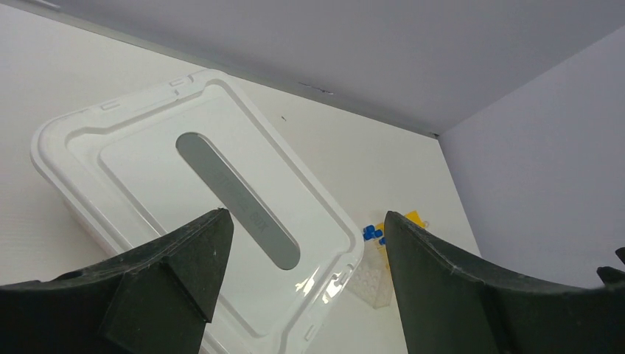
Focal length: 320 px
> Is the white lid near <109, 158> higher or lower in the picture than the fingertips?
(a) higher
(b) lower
(a) higher
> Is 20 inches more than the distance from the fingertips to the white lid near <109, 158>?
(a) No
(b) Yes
(b) Yes
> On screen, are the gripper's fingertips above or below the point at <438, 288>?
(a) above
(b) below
(a) above
